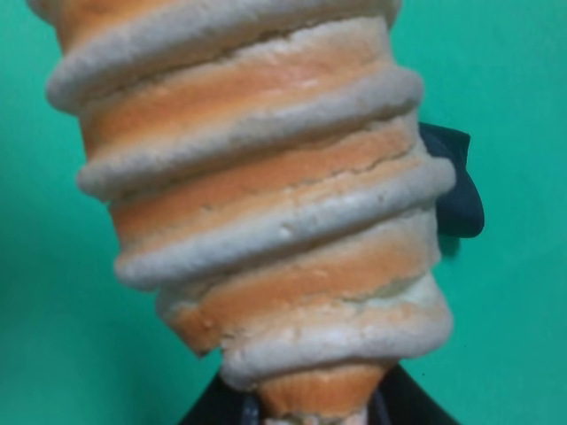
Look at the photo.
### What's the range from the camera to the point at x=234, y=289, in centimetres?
7.7 cm.

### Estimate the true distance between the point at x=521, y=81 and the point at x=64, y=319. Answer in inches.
I get 13.3 in.

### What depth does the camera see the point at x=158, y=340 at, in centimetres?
The point at x=158, y=340 sits about 31.3 cm away.

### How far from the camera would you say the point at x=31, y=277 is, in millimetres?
297 mm, roughly.

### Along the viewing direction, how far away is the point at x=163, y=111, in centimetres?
Roughly 7.6 cm from the viewpoint.

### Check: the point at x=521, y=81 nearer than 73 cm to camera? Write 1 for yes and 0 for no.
1

